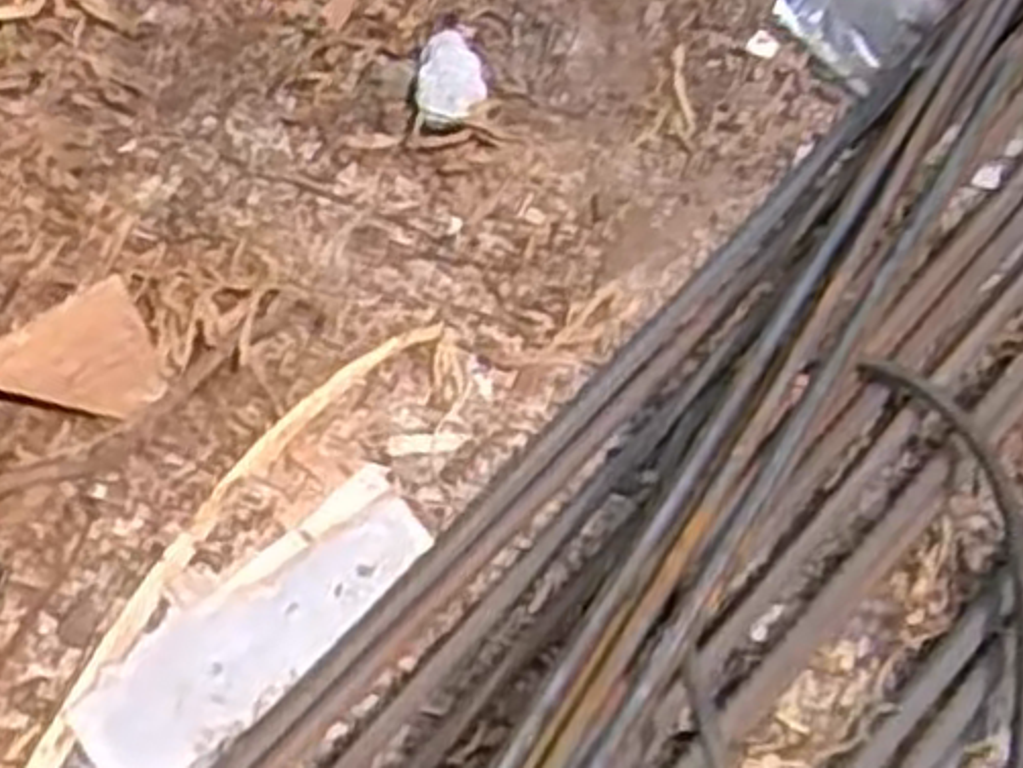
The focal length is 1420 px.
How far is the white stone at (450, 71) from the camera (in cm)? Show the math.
Edges: (450, 28), (450, 124)
True size ≈ 4.4 cm
Apparent size = 124 - 28 = 96 px
Distance = focal length · true size / apparent size = 1420 · 4.4 / 96 = 65.1 cm
